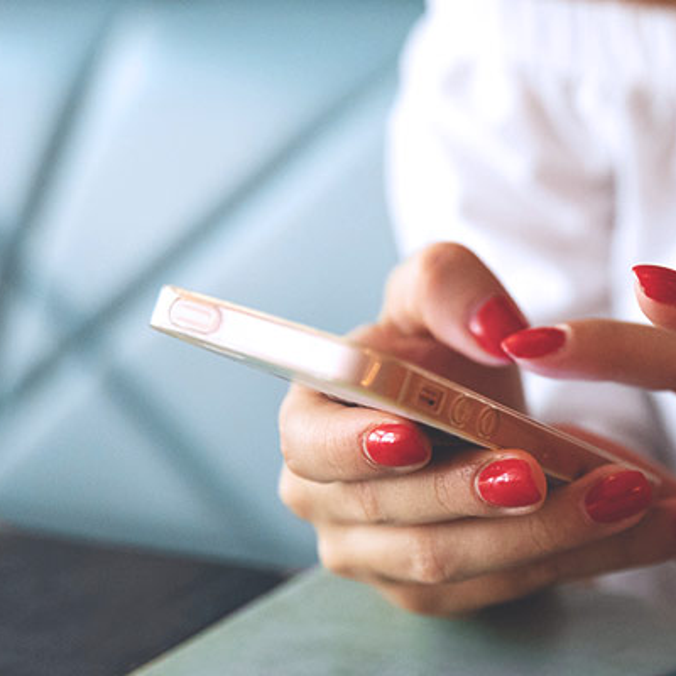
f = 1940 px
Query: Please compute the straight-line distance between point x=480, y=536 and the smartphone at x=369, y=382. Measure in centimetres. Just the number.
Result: 9.3
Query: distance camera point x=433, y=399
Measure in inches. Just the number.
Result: 17.1
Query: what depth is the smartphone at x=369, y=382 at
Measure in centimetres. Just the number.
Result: 41.7
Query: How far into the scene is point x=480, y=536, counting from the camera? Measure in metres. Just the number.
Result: 0.499
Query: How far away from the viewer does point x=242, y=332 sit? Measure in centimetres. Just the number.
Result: 41.6
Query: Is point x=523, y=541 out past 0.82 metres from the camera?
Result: no
